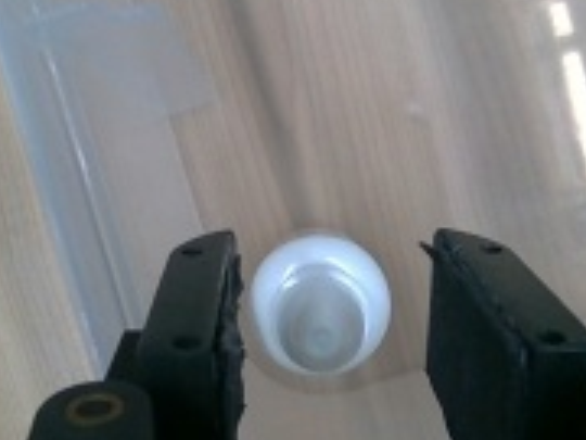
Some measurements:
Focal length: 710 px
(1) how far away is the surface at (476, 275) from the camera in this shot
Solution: about 90 millimetres
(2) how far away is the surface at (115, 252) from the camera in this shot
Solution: about 204 millimetres
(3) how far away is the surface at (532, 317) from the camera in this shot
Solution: about 79 millimetres
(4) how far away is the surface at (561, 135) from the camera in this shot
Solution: about 203 millimetres
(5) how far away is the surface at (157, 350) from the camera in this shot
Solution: about 74 millimetres
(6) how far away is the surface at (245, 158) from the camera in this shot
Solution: about 203 millimetres
